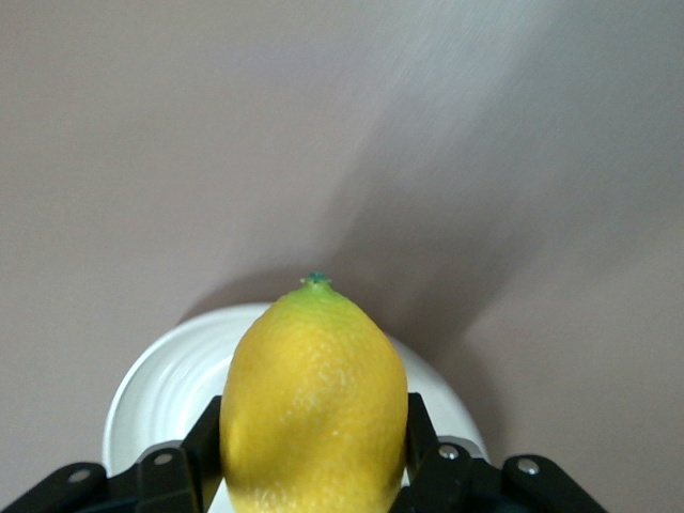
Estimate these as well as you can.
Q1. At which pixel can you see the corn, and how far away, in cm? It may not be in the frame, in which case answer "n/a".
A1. n/a

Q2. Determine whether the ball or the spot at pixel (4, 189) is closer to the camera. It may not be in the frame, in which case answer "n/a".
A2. n/a

Q3. What's the spatial distance between the spot at pixel (36, 304) and the spot at pixel (195, 370)?
A3. 10.5 centimeters

Q4. Camera distance of the plate at (150, 397)? It may not be in the frame, in which case answer "n/a".
A4. 20.9 centimeters

Q5. Point to a lemon. It may not be in the frame, in which case answer "n/a".
A5. (316, 397)

